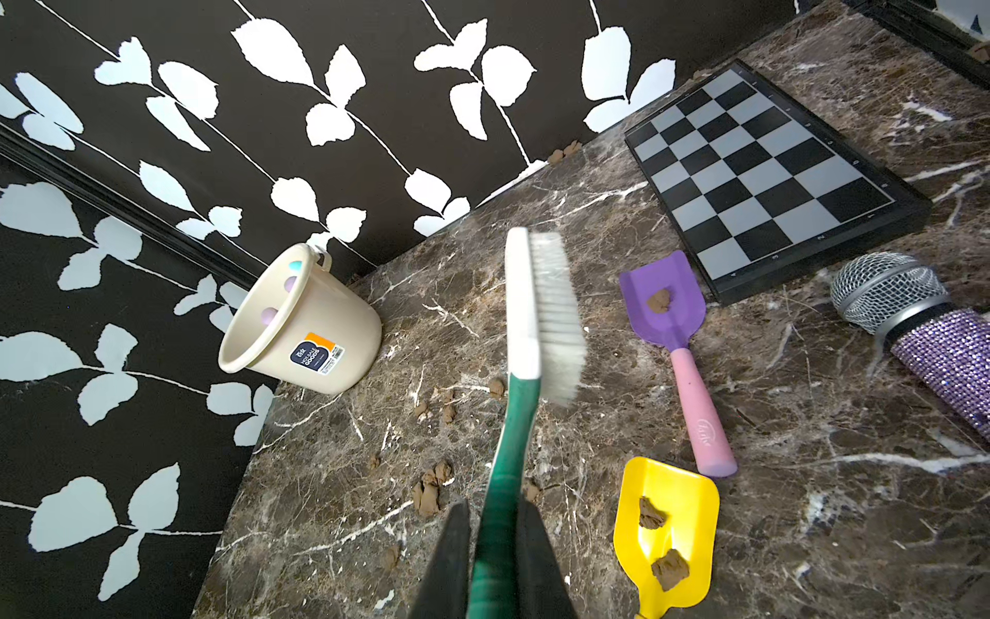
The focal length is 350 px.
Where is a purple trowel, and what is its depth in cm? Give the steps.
Pixel: (668, 327)
Edges: (648, 264), (733, 473)
Span in the image = √((733 − 648)² + (473 − 264)²) = 226 px
Actual span ≈ 19.6 cm
Depth = focal length × actual span / span in the image = 350 × 19.6 / 226 = 30.4 cm
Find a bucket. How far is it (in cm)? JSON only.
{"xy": [314, 349], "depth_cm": 52.9}
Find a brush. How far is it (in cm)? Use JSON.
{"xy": [544, 334], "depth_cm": 12.7}
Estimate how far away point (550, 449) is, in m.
0.360
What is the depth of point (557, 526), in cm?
32.1
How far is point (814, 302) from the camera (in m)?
0.287
